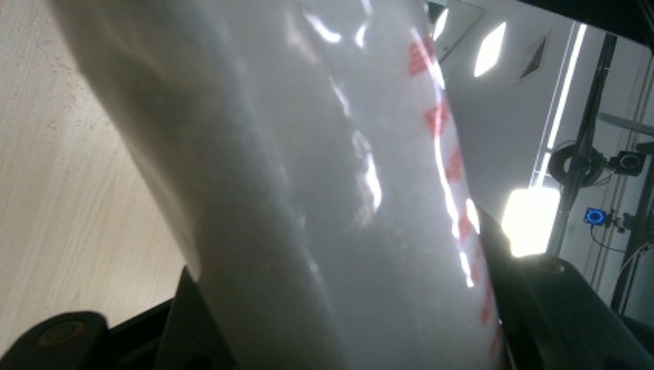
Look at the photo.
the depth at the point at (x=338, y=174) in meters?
Looks like 0.054 meters.
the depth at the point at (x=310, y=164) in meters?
Looks like 0.053 meters.
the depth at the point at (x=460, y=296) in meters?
Looks like 0.062 meters.
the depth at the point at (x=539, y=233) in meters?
Looks like 1.938 meters.
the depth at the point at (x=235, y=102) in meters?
Looks like 0.047 meters.
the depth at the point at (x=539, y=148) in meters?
Looks like 1.970 meters.
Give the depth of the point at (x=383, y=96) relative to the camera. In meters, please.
Depth: 0.054 meters.
